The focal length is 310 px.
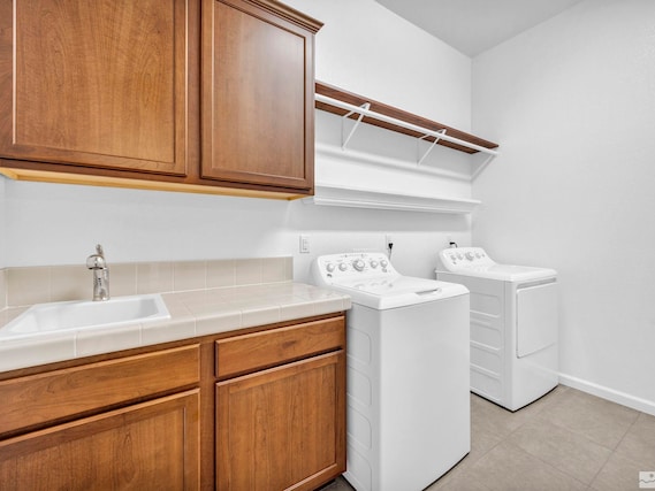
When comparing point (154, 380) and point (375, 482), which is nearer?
point (154, 380)

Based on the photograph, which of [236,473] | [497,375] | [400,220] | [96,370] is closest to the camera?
[96,370]

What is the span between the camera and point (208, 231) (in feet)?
5.56

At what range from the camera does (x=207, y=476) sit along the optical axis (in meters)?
1.12

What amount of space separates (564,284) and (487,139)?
1.48 m

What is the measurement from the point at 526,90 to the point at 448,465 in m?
2.89

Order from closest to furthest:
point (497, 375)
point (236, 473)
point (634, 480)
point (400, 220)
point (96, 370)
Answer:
point (96, 370) < point (236, 473) < point (634, 480) < point (497, 375) < point (400, 220)

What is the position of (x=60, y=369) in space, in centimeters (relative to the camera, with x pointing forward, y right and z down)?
(90, -73, 34)

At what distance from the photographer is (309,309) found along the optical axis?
133 cm

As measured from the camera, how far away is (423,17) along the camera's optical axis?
8.27ft

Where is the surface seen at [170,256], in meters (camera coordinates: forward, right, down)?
(1.60, -0.77, 0.06)

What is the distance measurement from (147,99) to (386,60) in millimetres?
1872

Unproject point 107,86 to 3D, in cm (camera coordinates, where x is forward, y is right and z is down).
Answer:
(117, -79, -57)

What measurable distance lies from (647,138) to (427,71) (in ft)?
5.41

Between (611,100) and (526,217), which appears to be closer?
(611,100)

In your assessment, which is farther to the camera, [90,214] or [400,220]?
[400,220]

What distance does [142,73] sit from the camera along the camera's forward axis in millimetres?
1229

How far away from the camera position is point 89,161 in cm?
115

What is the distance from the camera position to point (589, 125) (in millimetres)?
2249

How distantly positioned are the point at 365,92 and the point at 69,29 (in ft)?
5.62

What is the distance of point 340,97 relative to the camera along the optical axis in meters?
1.95

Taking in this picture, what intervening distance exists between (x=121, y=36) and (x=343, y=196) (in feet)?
4.12

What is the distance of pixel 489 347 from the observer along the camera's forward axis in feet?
7.09
